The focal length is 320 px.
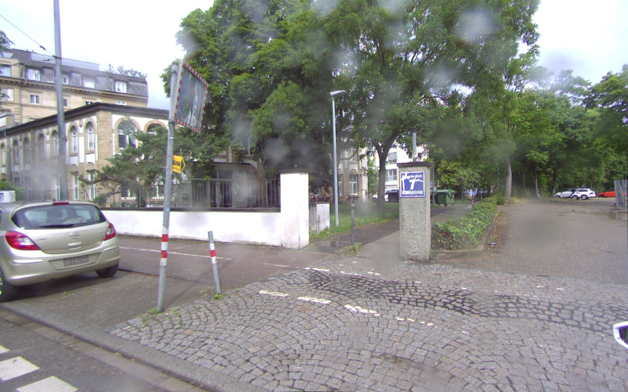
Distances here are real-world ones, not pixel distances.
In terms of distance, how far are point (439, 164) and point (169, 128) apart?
45.9m

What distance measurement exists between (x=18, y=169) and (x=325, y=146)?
32.4 meters

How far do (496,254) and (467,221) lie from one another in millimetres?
1524

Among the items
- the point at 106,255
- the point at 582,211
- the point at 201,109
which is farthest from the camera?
the point at 582,211

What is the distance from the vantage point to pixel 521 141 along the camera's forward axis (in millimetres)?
29876

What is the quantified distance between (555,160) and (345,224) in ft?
126

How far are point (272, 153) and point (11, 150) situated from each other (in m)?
29.9

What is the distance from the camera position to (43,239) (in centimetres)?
497

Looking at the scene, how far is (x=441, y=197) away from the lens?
28589 millimetres

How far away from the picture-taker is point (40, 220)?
4952 mm

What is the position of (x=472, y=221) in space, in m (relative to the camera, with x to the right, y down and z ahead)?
(3.95, 0.56, 8.16)

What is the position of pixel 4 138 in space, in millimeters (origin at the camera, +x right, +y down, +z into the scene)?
(-30954, -5723, 31913)

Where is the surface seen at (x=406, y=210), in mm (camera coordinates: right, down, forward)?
(1850, 244, 6622)

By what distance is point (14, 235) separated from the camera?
477 cm

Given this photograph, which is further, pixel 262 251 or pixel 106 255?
pixel 262 251

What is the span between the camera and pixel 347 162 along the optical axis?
35671 mm

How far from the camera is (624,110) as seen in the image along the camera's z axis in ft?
85.3

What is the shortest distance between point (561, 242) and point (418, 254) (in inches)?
167

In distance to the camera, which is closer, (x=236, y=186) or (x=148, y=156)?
(x=148, y=156)

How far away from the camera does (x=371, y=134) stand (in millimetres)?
12495

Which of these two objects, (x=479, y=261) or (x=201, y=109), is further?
(x=479, y=261)

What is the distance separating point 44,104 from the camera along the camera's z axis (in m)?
42.4

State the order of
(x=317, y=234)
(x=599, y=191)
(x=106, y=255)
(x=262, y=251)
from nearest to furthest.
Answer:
(x=106, y=255) < (x=262, y=251) < (x=317, y=234) < (x=599, y=191)
